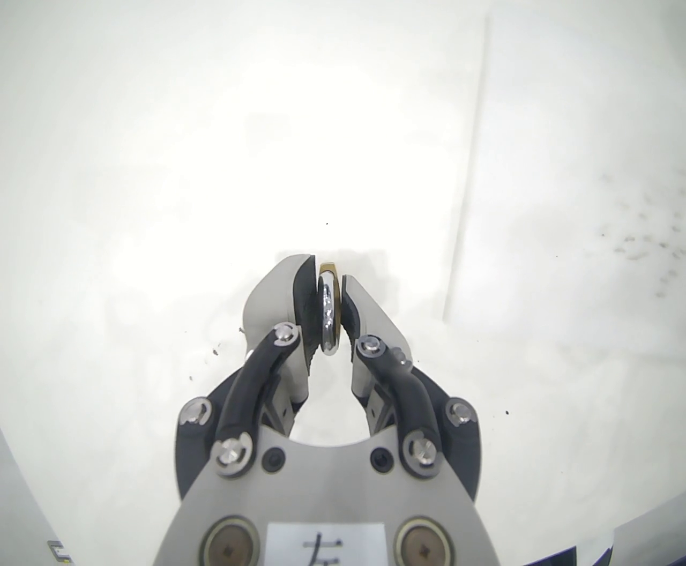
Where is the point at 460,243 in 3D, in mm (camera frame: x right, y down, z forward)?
(78, -25, 156)

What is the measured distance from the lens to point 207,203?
0.157 meters

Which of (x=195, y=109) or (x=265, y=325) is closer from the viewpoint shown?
(x=265, y=325)

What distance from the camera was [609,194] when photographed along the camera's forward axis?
5.92 inches

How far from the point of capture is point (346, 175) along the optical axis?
0.153m

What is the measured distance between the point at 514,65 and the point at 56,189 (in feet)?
0.994

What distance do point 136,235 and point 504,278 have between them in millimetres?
235

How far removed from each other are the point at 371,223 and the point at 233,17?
0.497 ft

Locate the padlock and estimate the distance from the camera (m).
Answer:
(328, 321), 0.104 m

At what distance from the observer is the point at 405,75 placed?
0.146m

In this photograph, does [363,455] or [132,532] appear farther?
[132,532]

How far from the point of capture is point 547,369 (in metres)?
0.166

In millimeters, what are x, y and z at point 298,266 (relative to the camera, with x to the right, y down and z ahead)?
(-14, -7, 101)

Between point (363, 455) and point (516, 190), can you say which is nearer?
point (363, 455)

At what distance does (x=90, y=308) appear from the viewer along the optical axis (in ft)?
0.542

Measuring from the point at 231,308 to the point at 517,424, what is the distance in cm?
21.1

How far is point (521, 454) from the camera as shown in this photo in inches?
6.89

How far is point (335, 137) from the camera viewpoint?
0.495 feet
